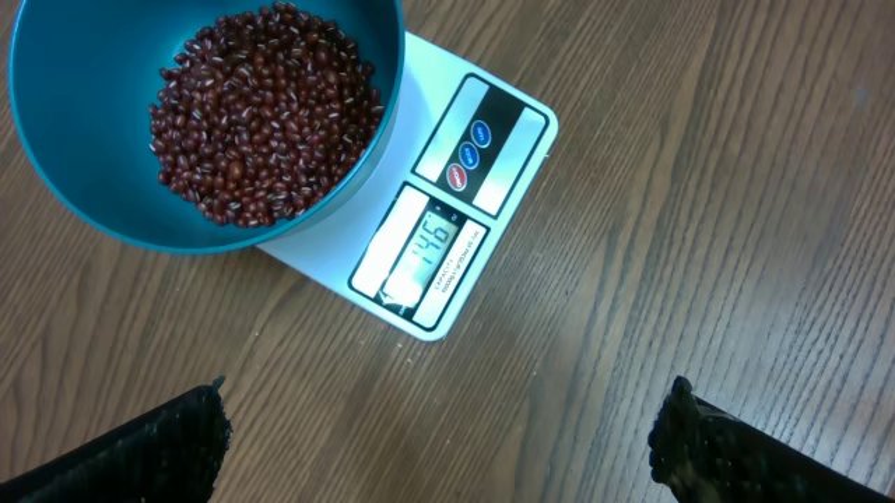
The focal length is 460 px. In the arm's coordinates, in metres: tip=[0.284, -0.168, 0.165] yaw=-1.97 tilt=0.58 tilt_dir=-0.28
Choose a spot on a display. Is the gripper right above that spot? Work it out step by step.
Display: at (423, 243)
Spot straight below the gripper: (470, 346)
Error right in the image ~ -0.026 m
Error up in the image ~ 0.057 m
Image right, in the arm's axes = (cos(yaw), sin(yaw)) = (cos(-1.97), sin(-1.97)) = (-0.389, -0.921)
Image up, in the arm's axes = (-sin(yaw), cos(yaw)) = (0.921, -0.389)
Move = error right * image right + error up * image up = -0.026 * (-0.389, -0.921) + 0.057 * (0.921, -0.389) = (0.063, 0.002) m
Goal = tip + move = (0.284, -0.168) + (0.063, 0.002) = (0.347, -0.166) m
Distance to move = sqrt(0.063**2 + 0.002**2) = 0.063 m
Lined up (within 0.02 m)? 0.063 >= 0.02, so no
